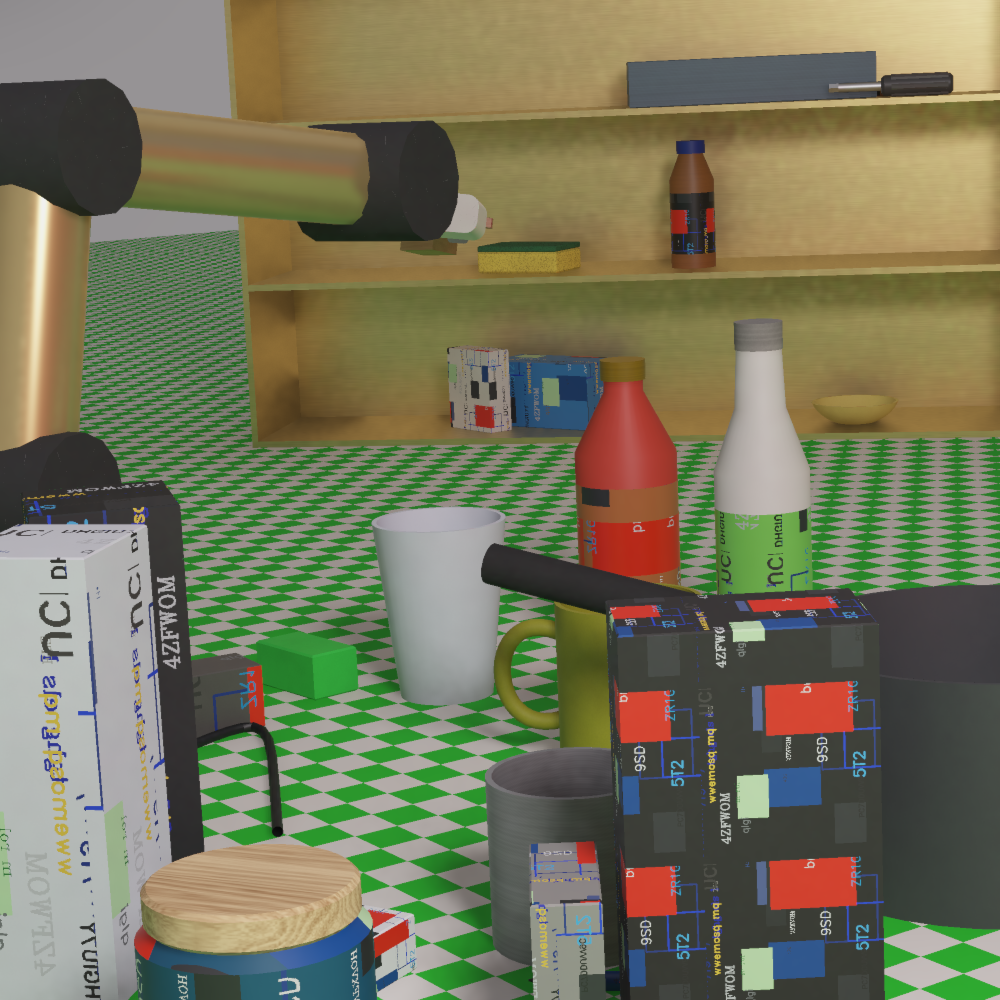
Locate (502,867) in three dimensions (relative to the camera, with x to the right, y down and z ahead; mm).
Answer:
(1, 164, 1046)

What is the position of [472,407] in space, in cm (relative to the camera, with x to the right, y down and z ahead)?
(-3.0, -10.0, 253.9)

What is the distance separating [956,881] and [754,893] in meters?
0.187

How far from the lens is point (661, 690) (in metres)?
0.893

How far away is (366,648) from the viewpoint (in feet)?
5.352

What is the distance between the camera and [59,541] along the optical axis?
101.5cm

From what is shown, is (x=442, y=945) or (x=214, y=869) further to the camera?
(x=442, y=945)

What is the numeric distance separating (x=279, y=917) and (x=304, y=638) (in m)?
0.719

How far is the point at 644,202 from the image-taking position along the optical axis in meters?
2.584

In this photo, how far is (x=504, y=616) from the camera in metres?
1.708

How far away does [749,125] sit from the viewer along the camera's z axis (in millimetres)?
2548

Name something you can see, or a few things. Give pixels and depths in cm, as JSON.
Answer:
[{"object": "cup", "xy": [440, 600], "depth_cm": 145.6}, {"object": "jar", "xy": [255, 927], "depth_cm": 82.5}]

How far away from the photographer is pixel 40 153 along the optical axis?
1449 mm

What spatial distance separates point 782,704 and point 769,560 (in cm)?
55.7

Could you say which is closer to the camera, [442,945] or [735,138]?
[442,945]

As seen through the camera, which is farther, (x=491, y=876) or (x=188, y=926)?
(x=491, y=876)

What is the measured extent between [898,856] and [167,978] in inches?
15.04

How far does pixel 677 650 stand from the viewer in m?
0.890
